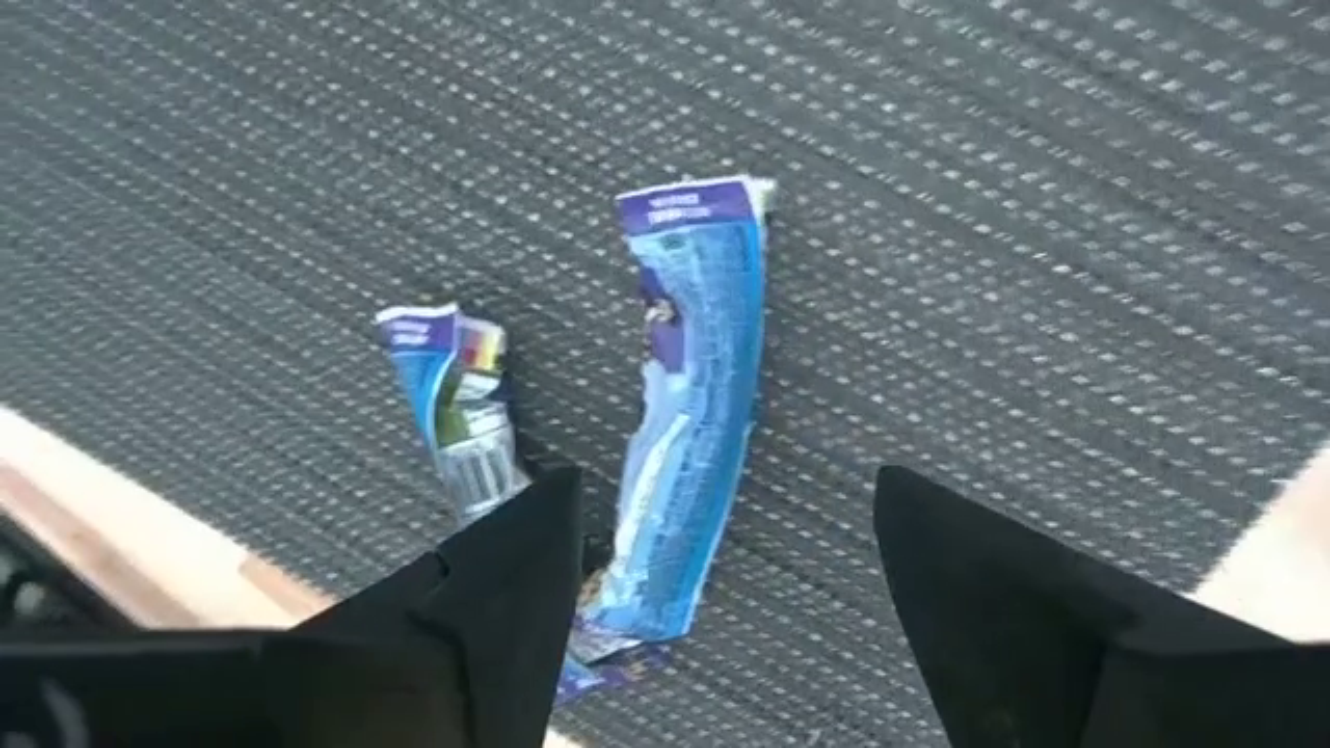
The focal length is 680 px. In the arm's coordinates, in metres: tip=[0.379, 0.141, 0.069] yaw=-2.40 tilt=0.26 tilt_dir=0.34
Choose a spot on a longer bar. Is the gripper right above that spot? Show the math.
Longer bar: pixel (686, 406)
Spot straight below the gripper: (774, 377)
Gap right in the picture ~ -0.018 m
Gap up in the picture ~ 0.000 m
Picture right, in the arm's axes = (cos(yaw), sin(yaw)) = (cos(-2.40), sin(-2.40)) = (-0.737, -0.675)
Picture up, in the arm's axes = (-sin(yaw), cos(yaw)) = (0.675, -0.737)
Move = gap right * picture right + gap up * picture up = -0.018 * (-0.737, -0.675) + 0.000 * (0.675, -0.737) = (0.013, 0.012) m
New position = tip + move = (0.379, 0.141) + (0.013, 0.012) = (0.392, 0.153) m
Length of the move = sqrt(0.013**2 + 0.012**2) = 0.018 m
Lined up (within 0.02 m)? 0.018 < 0.02, so yes
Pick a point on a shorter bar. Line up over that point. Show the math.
Shorter bar: pixel (454, 406)
Spot straight below the gripper: (774, 377)
Gap right in the picture ~ -0.080 m
Gap up in the picture ~ -0.006 m
Picture right, in the arm's axes = (cos(yaw), sin(yaw)) = (cos(-2.40), sin(-2.40)) = (-0.737, -0.675)
Picture up, in the arm's axes = (-sin(yaw), cos(yaw)) = (0.675, -0.737)
Move = gap right * picture right + gap up * picture up = -0.080 * (-0.737, -0.675) + (-0.006) * (0.675, -0.737) = (0.055, 0.058) m
New position = tip + move = (0.379, 0.141) + (0.055, 0.058) = (0.434, 0.199) m
Length of the move = sqrt(0.055**2 + 0.058**2) = 0.080 m
Lined up already (within 0.02 m)? 0.080 >= 0.02, so no
